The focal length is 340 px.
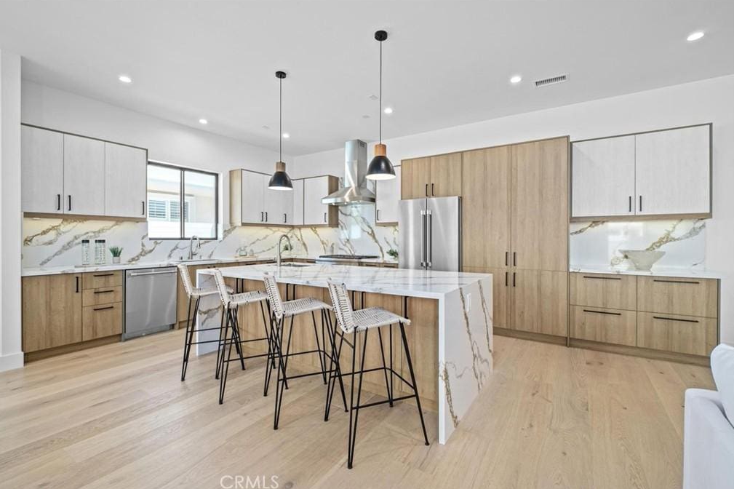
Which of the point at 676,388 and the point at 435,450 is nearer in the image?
the point at 435,450

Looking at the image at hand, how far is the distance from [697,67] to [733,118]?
2.25 feet

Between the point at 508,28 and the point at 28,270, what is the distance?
4.99 meters

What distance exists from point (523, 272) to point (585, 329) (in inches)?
34.0

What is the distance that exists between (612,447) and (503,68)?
10.5ft

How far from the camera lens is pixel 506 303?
164 inches

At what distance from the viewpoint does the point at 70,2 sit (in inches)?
94.0

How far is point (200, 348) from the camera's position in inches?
137

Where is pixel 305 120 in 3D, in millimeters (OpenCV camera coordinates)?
(-868, -1766, 4792)

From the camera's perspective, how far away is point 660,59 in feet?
10.2

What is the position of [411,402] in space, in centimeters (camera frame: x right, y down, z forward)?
(33, 116, 247)

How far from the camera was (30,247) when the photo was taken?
368 cm

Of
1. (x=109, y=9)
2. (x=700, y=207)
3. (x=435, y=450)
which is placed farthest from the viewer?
(x=700, y=207)

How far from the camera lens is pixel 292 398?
2.54 metres

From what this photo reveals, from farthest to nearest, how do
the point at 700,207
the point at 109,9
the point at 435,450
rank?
1. the point at 700,207
2. the point at 109,9
3. the point at 435,450

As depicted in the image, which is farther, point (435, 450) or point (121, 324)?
point (121, 324)

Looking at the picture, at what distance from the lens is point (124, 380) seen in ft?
9.43

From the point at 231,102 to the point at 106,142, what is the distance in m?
1.54

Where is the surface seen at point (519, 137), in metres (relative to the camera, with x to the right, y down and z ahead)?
(2.05, -1.44, 4.54)

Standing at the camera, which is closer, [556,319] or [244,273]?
[244,273]

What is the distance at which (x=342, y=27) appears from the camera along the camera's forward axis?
2.66m

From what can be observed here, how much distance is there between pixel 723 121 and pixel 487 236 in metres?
2.56

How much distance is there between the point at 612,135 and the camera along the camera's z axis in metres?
3.90
